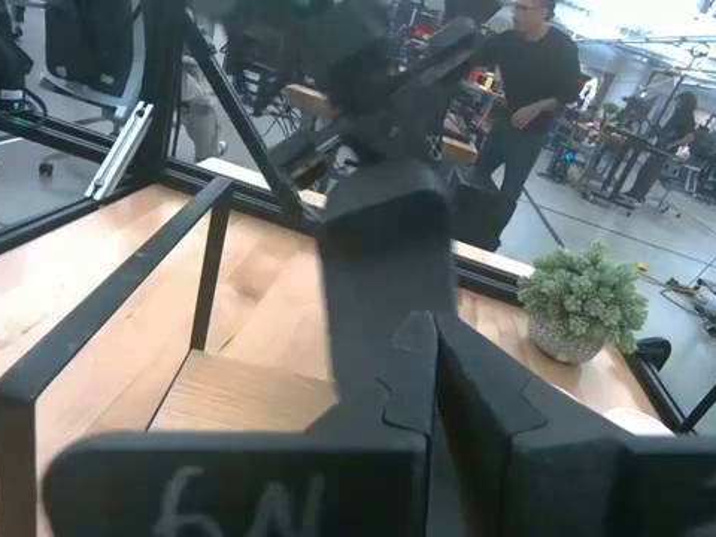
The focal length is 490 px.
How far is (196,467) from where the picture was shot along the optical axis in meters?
0.034

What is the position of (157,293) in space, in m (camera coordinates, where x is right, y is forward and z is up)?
(-0.200, 0.489, -0.024)

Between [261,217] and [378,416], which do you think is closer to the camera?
[378,416]

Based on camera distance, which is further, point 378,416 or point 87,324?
point 87,324

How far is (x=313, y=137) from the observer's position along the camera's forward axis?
14.24 inches

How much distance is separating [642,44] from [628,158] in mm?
999

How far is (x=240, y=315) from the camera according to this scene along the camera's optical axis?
0.494 m

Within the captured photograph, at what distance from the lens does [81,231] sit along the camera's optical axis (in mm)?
549

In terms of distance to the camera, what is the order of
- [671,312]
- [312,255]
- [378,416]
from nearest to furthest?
[378,416]
[312,255]
[671,312]

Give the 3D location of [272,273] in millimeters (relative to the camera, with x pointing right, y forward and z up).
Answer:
(-103, 587, -6)

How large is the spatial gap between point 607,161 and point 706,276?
4.505ft

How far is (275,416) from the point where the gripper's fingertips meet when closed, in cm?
24.4

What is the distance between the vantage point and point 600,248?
1.818ft

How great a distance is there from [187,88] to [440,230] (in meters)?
0.622

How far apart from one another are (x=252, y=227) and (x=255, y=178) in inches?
5.48

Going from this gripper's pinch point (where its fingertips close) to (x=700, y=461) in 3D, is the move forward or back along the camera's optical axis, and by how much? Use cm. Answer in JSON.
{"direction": "back", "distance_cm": 7.7}

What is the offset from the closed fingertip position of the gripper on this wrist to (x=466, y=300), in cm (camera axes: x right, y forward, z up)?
(13.6, 55.6, -2.7)

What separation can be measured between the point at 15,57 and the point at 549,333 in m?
0.807

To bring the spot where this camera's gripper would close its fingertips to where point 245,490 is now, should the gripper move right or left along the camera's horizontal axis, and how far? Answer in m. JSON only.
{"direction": "left", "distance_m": 0.025}

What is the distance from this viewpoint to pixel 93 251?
20.58 inches

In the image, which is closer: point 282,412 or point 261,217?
point 282,412

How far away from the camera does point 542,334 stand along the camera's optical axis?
0.573 metres

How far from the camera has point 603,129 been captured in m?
4.270

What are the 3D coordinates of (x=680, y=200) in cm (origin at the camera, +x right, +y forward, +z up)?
(296.7, 416.9, 62.4)

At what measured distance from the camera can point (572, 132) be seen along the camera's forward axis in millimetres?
4366

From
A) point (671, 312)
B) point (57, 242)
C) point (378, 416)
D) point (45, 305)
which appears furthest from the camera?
point (671, 312)

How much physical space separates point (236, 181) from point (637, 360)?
0.635 m
